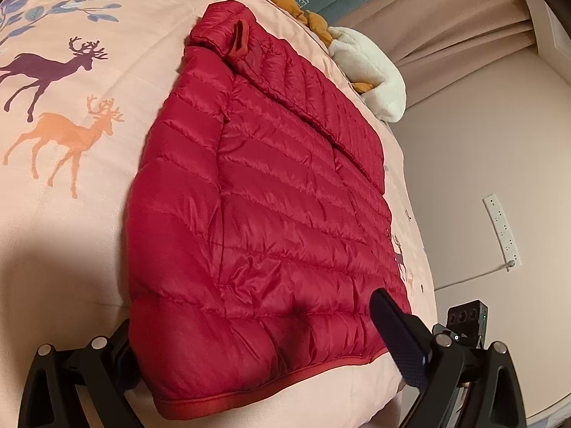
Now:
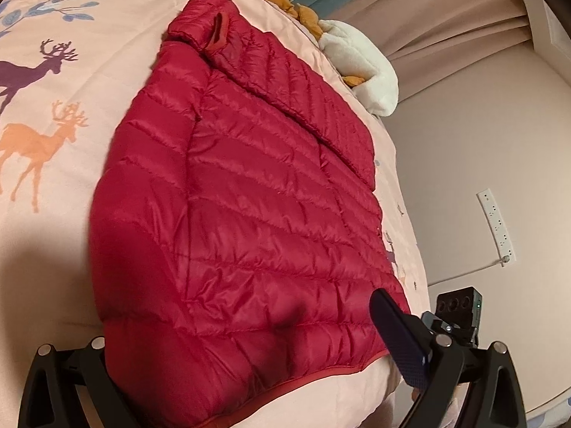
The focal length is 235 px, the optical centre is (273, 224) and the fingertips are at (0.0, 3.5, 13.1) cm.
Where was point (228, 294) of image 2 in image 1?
[257, 281]
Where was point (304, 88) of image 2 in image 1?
[319, 95]
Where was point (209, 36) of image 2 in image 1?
[230, 43]
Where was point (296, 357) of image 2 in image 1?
[318, 343]
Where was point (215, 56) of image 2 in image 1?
[238, 62]
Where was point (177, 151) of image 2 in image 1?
[209, 150]
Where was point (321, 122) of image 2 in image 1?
[335, 127]
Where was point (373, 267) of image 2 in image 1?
[384, 265]
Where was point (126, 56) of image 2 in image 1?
[151, 58]
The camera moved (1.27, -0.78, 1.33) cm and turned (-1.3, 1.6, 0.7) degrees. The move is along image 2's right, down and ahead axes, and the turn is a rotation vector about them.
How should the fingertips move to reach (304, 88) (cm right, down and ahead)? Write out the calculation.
Same point in image 1: (319, 95)
Lens distortion: too large to triangulate
Depth by eye ≈ 27.3 cm
Right of the camera ≈ 4.1 cm
Down from the camera ≈ -18.0 cm
Offset = (right, down, depth) − fingertips = (4.1, -18.0, 27.3) − (0.0, 3.5, 13.1) = (4.1, -21.5, 14.2) cm
Is that point where the fingertips would close? no
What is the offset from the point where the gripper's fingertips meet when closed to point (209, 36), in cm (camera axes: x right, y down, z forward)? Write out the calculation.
Same point in image 1: (230, 43)
Lens distortion: too large to triangulate
Depth by eye ≈ 19.7 cm
Right of the camera ≈ -7.4 cm
Down from the camera ≈ -21.5 cm
Offset = (right, down, depth) − fingertips = (-7.4, -21.5, 19.7) − (0.0, 3.5, 13.1) = (-7.4, -25.0, 6.6) cm
Is that point where the fingertips would close? no
